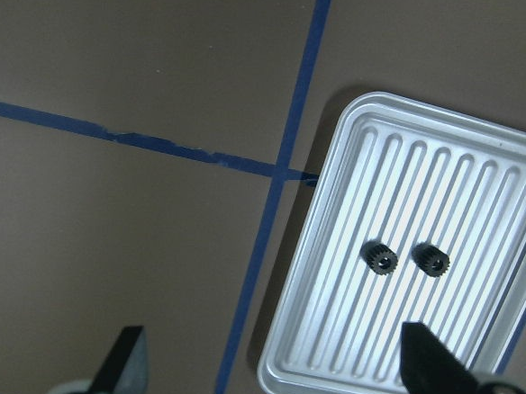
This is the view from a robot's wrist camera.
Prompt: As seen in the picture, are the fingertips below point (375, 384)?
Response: no

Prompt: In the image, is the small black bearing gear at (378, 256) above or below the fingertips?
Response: above

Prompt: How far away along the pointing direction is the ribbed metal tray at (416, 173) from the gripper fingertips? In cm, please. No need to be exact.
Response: 16 cm

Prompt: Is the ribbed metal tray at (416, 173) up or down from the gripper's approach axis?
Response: up

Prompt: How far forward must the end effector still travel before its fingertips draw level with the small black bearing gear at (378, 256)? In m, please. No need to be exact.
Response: 0.16 m

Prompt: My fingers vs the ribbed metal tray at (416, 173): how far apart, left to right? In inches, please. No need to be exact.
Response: right by 5 in

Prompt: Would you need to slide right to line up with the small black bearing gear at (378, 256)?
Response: yes

